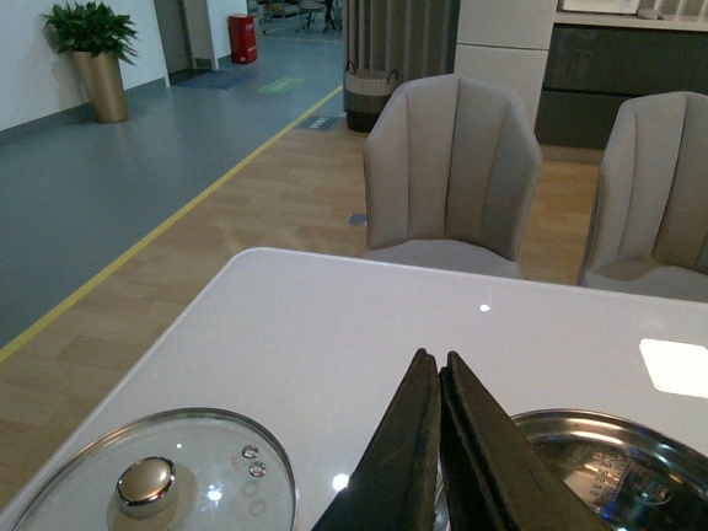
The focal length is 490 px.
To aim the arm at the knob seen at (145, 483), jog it 212 millimeters left and 288 millimeters down.
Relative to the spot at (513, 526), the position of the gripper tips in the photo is higher.
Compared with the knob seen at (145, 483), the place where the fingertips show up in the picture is higher.
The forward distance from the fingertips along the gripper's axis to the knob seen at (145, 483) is 179 millimeters.
